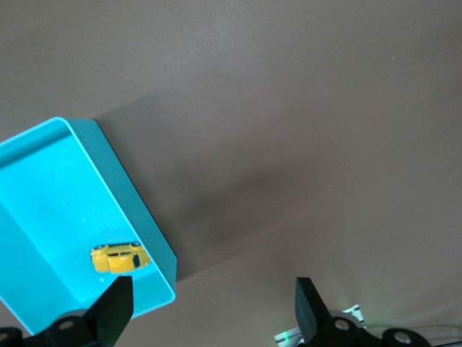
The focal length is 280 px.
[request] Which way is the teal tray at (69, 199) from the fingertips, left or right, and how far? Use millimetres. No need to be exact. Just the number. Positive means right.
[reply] -275
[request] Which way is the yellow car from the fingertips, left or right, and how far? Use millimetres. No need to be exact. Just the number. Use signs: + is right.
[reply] -179
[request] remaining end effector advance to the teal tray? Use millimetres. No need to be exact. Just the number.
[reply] 320
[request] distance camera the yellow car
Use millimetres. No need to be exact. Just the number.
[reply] 484
